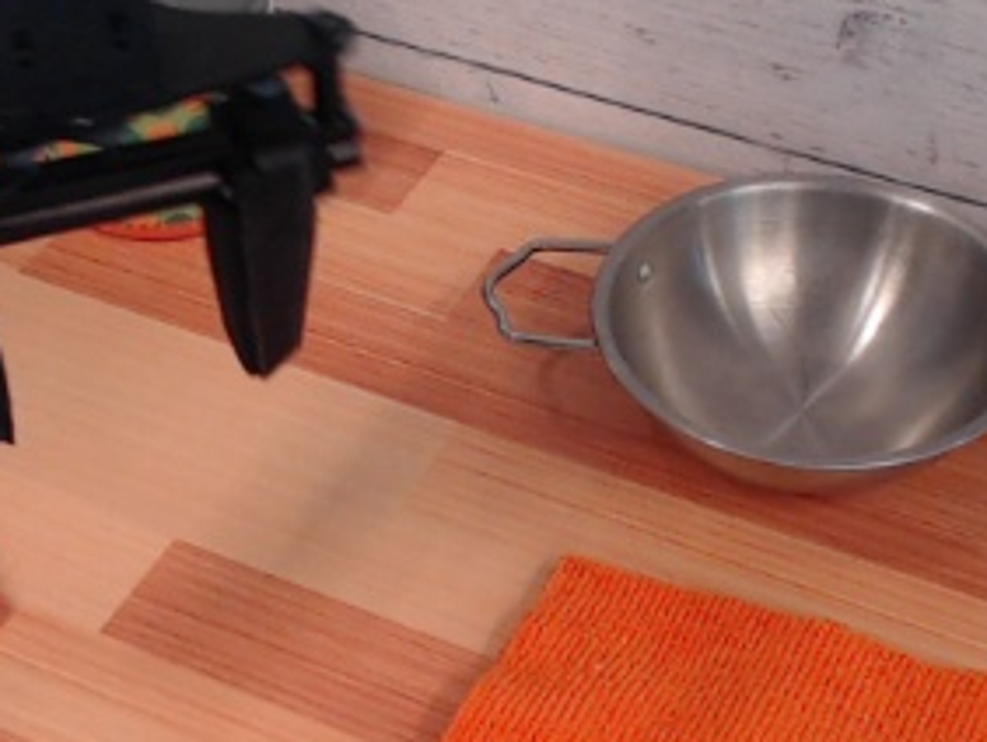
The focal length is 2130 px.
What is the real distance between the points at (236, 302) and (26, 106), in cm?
7.0
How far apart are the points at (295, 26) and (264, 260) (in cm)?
4.3
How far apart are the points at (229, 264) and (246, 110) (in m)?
0.04
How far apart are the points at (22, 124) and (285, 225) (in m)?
0.05
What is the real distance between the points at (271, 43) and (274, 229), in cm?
3.3
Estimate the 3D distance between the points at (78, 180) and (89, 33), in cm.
3.3
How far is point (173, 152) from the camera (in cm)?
38.8
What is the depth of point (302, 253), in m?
0.40
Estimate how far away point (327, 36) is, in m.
0.38
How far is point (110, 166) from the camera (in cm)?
38.5
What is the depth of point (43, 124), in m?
0.36
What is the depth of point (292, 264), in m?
0.40
